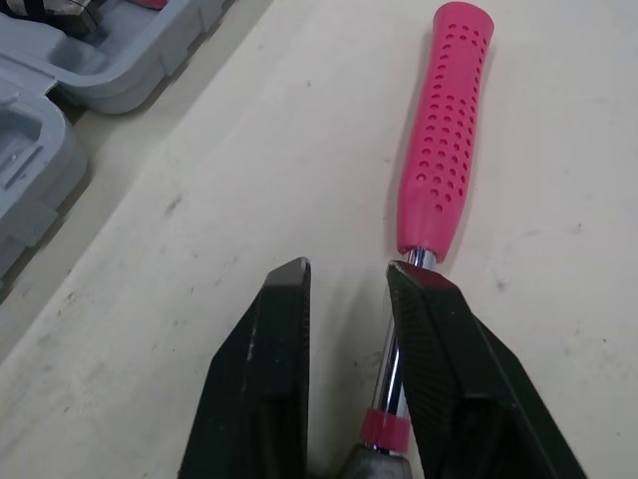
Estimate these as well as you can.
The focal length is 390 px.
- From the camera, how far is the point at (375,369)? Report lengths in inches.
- 4.4 inches
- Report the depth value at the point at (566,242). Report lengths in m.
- 0.127 meters
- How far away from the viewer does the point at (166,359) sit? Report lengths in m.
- 0.113 meters
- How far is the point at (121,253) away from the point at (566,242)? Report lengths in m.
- 0.145 meters
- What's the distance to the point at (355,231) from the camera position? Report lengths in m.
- 0.128 meters
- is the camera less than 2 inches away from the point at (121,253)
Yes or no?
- no
